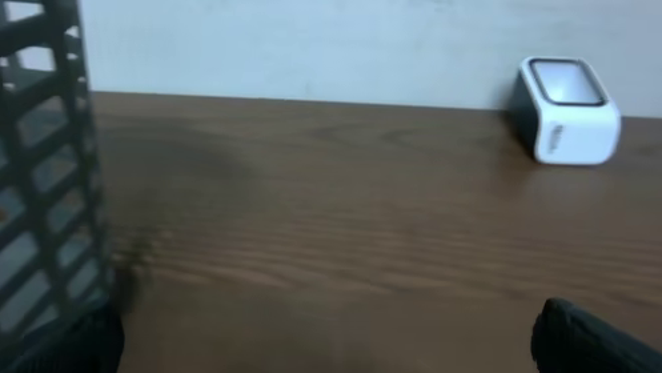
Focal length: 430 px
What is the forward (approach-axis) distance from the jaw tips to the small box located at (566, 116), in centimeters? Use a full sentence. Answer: To be level with the small box located at (566, 116), the gripper must still advance 35 cm.
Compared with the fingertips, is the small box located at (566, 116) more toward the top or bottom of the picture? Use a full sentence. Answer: The small box located at (566, 116) is nearer the top of the picture than the fingertips.
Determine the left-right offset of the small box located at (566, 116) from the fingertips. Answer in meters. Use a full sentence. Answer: The lateral move that lines the hand up with the small box located at (566, 116) is 0.25 m to the right.
